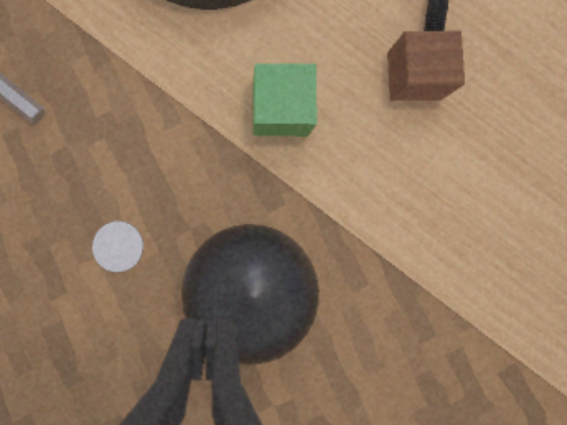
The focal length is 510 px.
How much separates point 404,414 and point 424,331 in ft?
0.126

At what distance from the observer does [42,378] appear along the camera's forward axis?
0.756ft

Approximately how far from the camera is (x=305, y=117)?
219mm

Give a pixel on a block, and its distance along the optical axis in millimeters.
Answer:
(284, 99), 218 millimeters

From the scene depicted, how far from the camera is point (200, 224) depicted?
0.240m

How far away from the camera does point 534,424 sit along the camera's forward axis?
251 mm

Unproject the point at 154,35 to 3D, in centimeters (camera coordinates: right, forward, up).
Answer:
(-6.4, 24.1, 8.7)

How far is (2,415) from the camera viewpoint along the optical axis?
8.97 inches

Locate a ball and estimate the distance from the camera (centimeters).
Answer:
[254,289], 18.5 centimeters

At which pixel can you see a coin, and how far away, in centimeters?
[117,246], 23.4 centimeters

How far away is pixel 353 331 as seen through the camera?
0.245m

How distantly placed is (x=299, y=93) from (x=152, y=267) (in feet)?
0.346

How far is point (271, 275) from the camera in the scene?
0.188 m

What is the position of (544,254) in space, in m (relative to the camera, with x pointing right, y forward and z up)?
(0.123, 0.253, -0.019)

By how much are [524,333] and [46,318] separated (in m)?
0.223

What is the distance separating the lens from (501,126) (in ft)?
0.836
